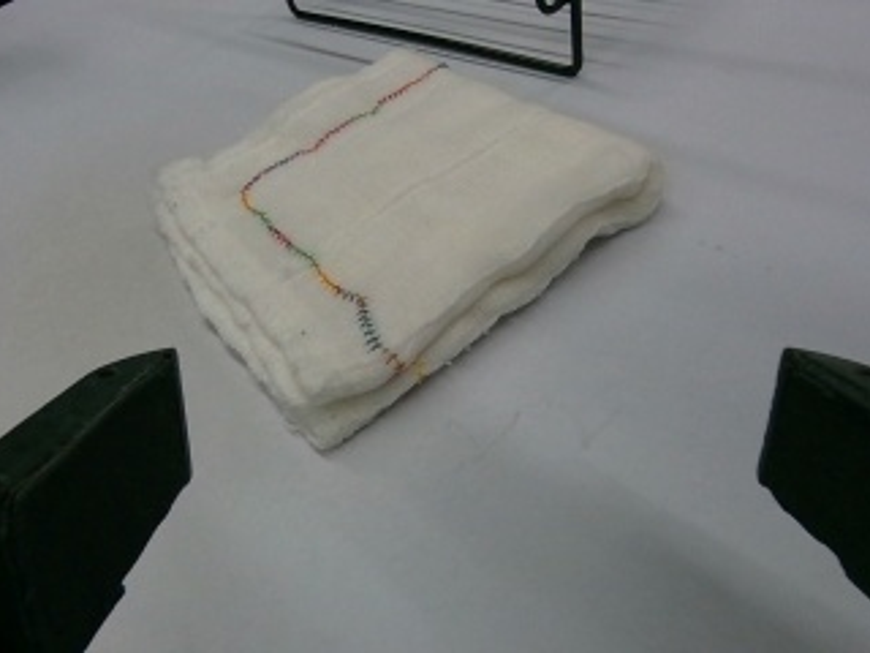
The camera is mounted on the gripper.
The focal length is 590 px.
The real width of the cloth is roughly 13.2 cm.
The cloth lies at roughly 18.7 cm from the camera.
